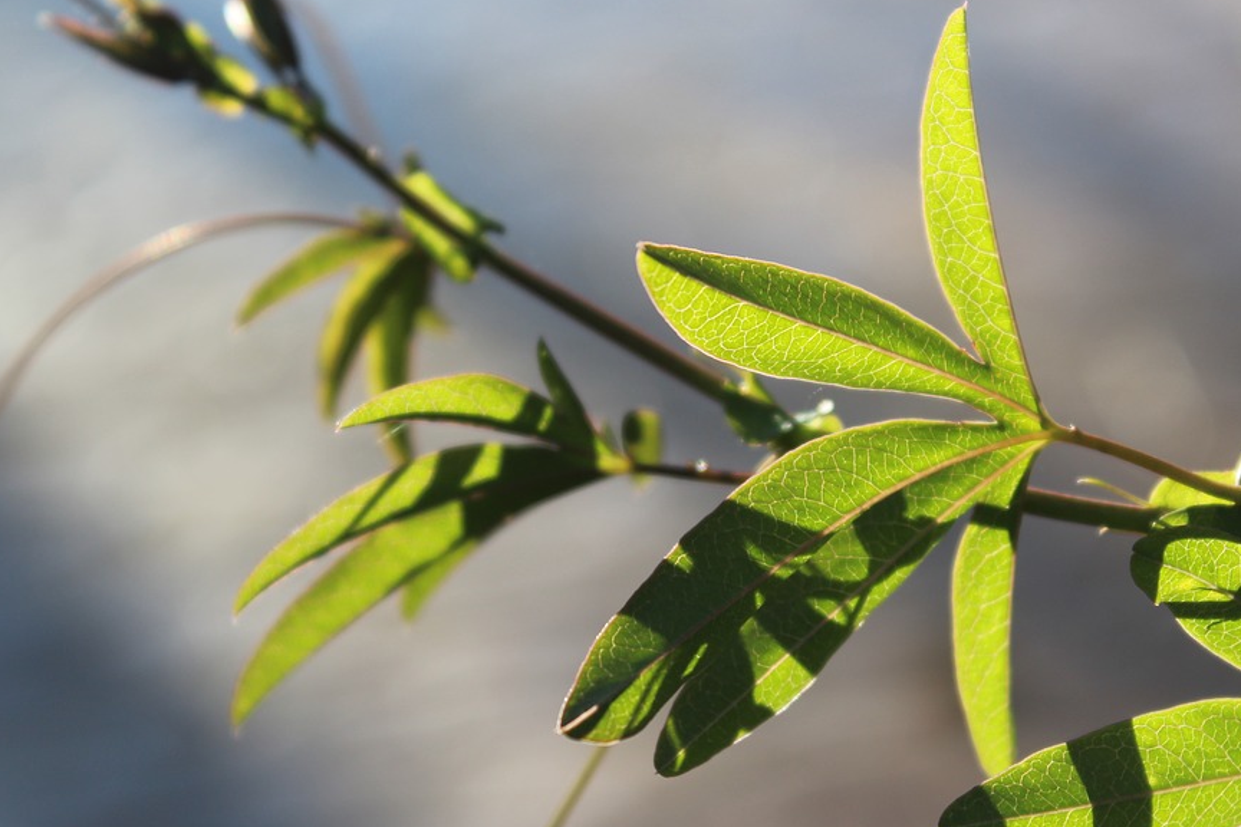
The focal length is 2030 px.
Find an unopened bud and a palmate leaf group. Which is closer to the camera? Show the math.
Unopened bud: at (257, 7), depth ≈ 32.0 cm
Palmate leaf group: at (830, 486), depth ≈ 22.2 cm
Depths: 22.2 < 32.0
Closer to the camera: palmate leaf group
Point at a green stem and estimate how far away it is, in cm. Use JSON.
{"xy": [532, 277], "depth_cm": 29.0}
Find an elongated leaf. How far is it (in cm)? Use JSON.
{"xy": [787, 564], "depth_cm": 22.1}
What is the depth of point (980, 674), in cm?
24.3
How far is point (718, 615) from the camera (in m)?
0.217
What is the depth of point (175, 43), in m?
0.316
